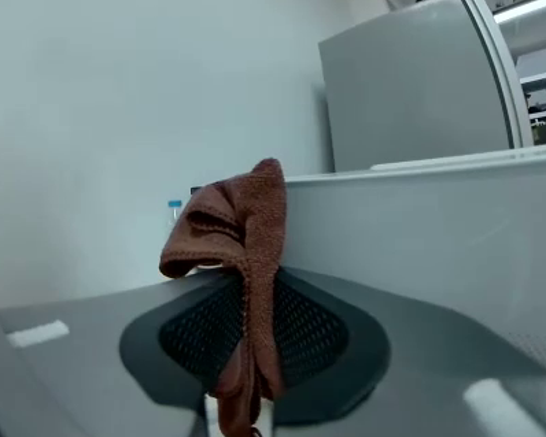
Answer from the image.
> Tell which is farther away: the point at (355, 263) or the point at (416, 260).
The point at (355, 263).
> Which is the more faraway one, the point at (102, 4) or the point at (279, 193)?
The point at (102, 4).
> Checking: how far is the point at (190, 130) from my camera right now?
48.5 centimetres.
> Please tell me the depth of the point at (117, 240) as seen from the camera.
42.6 centimetres.
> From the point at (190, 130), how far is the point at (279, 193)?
49.1 centimetres.
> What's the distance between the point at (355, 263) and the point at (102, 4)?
79.1 centimetres.
